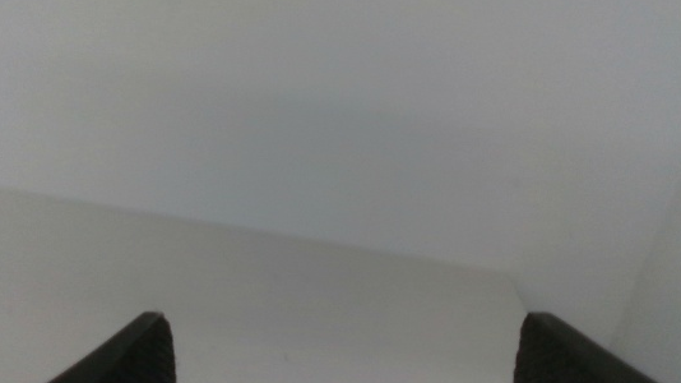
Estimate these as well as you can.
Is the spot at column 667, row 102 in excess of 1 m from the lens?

no

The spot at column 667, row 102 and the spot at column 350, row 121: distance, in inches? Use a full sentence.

The distance separating the spot at column 667, row 102 and the spot at column 350, row 121 is roughly 12.8 in.

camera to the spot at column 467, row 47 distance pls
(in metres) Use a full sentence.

The spot at column 467, row 47 lies at roughly 0.592 m from the camera.

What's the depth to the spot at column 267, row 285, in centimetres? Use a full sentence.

The spot at column 267, row 285 is at a depth of 55.6 cm.

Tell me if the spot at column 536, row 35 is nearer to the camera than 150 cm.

yes

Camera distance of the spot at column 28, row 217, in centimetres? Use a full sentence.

Measured from the camera, the spot at column 28, row 217 is 58.8 cm away.

